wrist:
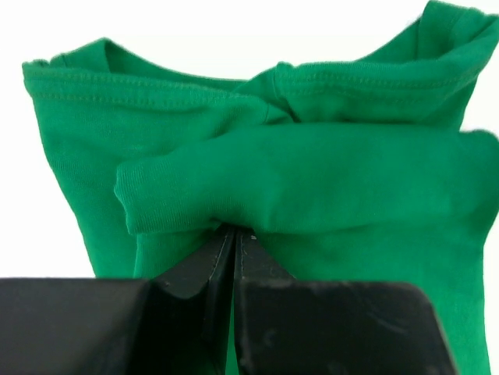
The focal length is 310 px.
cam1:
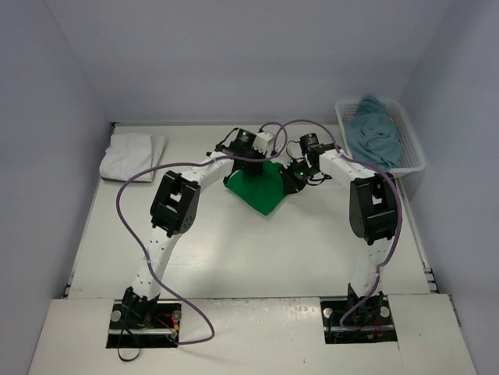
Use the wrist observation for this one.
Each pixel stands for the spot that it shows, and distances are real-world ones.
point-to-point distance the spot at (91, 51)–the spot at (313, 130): 10.6 centimeters
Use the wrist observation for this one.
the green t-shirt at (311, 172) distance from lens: 13.0 centimeters
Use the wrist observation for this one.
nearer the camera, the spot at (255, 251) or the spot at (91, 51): the spot at (255, 251)
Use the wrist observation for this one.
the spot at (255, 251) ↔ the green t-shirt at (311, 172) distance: 4.7 centimeters
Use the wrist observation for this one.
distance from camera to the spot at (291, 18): 15.0 centimeters
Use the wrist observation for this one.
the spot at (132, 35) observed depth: 14.4 centimeters
